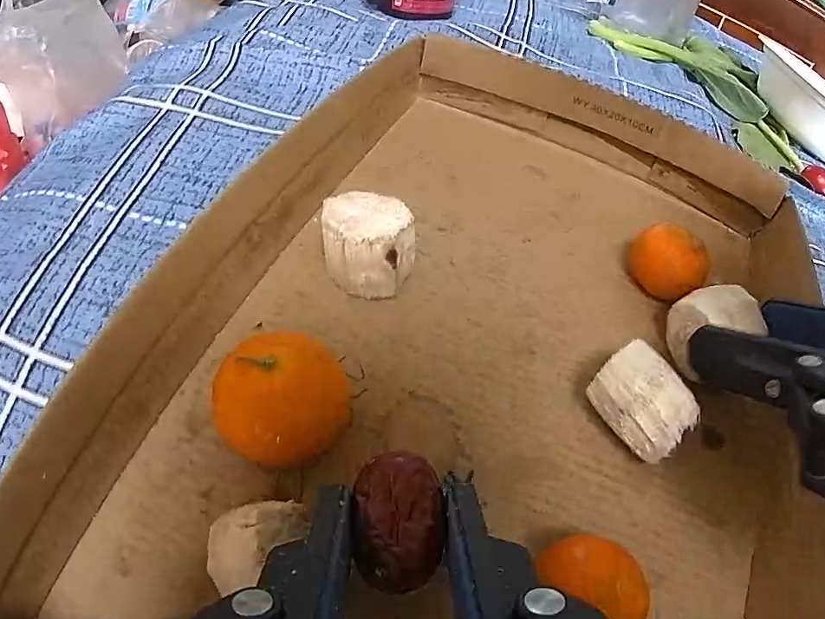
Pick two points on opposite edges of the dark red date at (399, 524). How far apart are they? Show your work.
Actual size ≈ 3.3 cm
Opposite edges: (399, 450), (399, 595)
Apparent size = 595 − 450 = 145 px
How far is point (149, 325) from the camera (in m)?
0.134
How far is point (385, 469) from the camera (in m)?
0.117
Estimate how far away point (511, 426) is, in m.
0.156
